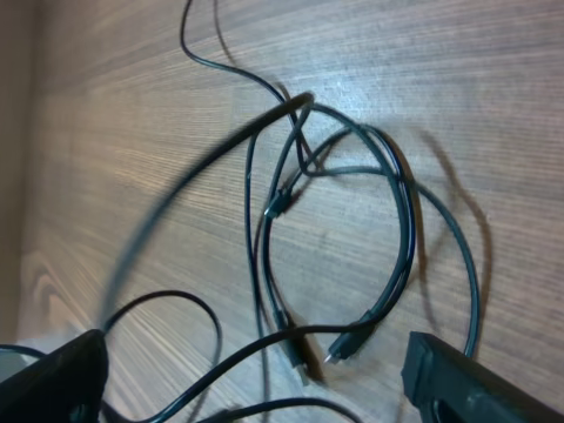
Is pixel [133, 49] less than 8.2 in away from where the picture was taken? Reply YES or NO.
NO
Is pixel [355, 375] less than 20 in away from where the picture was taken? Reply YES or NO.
YES
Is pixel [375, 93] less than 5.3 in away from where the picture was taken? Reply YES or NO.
NO
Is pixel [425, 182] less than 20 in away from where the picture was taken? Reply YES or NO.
YES
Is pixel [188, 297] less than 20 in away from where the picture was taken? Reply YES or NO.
YES
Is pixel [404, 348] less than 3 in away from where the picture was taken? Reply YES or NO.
NO
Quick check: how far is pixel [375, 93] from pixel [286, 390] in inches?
About 7.7 in.
